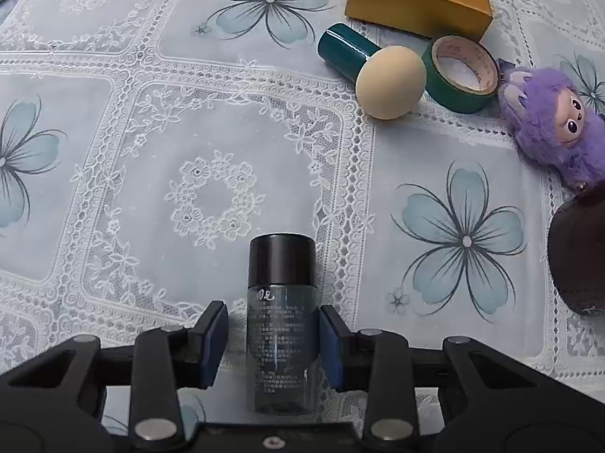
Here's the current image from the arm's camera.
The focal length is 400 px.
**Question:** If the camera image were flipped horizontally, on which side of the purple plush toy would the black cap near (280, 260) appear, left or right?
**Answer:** Right

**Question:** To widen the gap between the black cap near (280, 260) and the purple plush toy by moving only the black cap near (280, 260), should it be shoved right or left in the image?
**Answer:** Left

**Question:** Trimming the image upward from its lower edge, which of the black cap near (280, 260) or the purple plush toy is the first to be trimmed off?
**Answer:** The black cap

